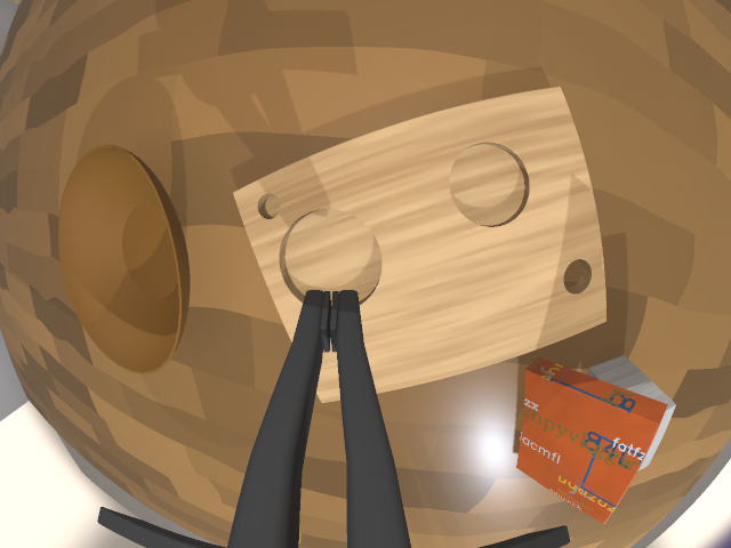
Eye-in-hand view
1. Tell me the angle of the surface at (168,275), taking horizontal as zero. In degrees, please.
0
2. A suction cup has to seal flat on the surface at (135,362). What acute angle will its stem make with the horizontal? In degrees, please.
22
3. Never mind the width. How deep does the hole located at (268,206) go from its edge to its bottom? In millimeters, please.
9
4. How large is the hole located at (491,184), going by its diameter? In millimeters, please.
42
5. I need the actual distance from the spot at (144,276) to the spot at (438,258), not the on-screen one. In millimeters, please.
207
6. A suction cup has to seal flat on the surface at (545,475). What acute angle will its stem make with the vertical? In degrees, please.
58
